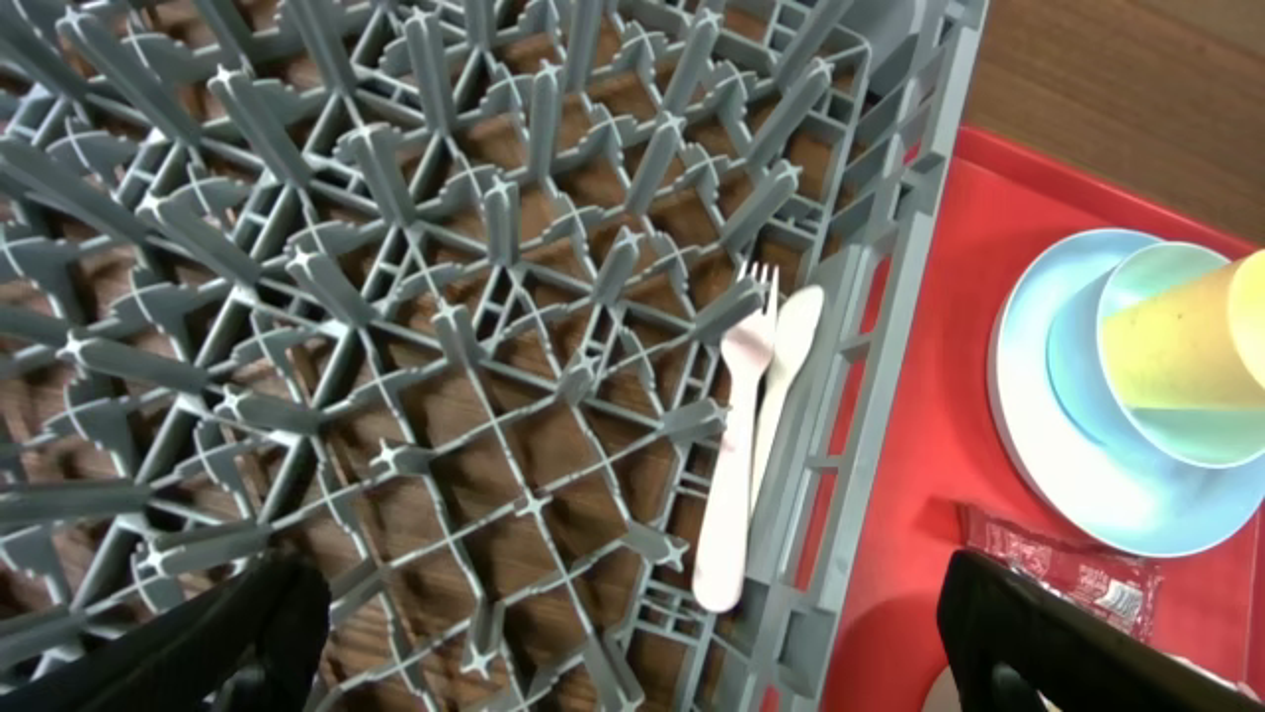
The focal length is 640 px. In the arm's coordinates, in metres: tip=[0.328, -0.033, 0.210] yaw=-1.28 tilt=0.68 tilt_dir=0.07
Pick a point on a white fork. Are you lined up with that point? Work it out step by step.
White fork: at (736, 475)
Spot straight below the gripper: (550, 521)
Offset right in the image ≈ 0.079 m
Offset up in the image ≈ 0.021 m
Image right, in the arm's axes = (cos(yaw), sin(yaw)) = (cos(-1.28), sin(-1.28)) = (0.287, -0.958)
Image up, in the arm's axes = (-sin(yaw), cos(yaw)) = (0.958, 0.287)
Move = offset right × image right + offset up × image up = 0.079 × (0.287, -0.958) + 0.021 × (0.958, 0.287) = (0.043, -0.070) m
Goal = tip + move = (0.328, -0.033) + (0.043, -0.070) = (0.371, -0.103) m
Length of the move = √(0.043² + (-0.070)²) = 0.082 m
Lined up (within 0.02 m)? 0.082 ≥ 0.02, so no
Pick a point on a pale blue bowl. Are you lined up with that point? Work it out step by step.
Pale blue bowl: at (1107, 398)
Spot straight below the gripper: (550, 521)
Offset right in the image ≈ 0.279 m
Offset up in the image ≈ 0.063 m
Image right, in the arm's axes = (cos(yaw), sin(yaw)) = (cos(-1.28), sin(-1.28)) = (0.287, -0.958)
Image up, in the arm's axes = (-sin(yaw), cos(yaw)) = (0.958, 0.287)
Move = offset right × image right + offset up × image up = 0.279 × (0.287, -0.958) + 0.063 × (0.958, 0.287) = (0.140, -0.249) m
Goal = tip + move = (0.328, -0.033) + (0.140, -0.249) = (0.468, -0.282) m
Length of the move = √(0.140² + (-0.249)²) = 0.286 m
Lined up (within 0.02 m)? 0.286 ≥ 0.02, so no
